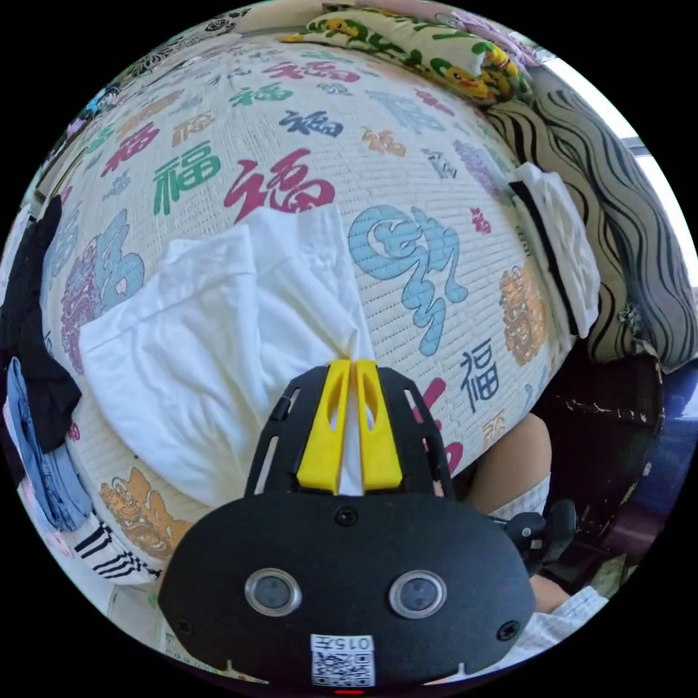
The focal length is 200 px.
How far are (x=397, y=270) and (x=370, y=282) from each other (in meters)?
0.033

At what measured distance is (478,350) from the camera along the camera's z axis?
0.226 meters

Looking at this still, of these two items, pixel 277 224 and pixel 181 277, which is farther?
pixel 277 224

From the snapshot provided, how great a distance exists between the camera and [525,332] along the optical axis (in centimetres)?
26.3

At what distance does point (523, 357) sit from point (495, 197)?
0.288m

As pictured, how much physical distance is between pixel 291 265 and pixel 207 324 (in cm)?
8.5

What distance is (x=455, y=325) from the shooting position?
8.38 inches

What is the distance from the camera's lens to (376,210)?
181 mm

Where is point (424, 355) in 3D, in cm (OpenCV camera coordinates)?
(7.3, -0.1, 20.2)

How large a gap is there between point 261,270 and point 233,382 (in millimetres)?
93

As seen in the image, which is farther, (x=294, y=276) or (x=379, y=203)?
(x=379, y=203)

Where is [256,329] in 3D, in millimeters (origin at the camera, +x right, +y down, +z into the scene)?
(-77, -21, 150)

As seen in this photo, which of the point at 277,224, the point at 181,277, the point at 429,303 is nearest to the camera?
the point at 181,277

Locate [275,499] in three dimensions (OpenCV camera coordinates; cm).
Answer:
(-2.2, 4.2, 4.8)

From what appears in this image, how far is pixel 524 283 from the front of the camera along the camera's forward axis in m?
0.262

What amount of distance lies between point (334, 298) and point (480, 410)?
0.232 meters

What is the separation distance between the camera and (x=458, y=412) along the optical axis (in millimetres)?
222

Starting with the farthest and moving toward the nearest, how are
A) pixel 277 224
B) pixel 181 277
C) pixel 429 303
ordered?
pixel 429 303
pixel 277 224
pixel 181 277

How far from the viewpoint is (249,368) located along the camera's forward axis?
14.6 cm

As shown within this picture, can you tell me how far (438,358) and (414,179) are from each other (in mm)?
226

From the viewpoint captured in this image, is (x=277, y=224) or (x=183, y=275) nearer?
(x=183, y=275)

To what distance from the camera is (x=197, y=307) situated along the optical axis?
13.6cm

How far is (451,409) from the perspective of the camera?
21.8 cm
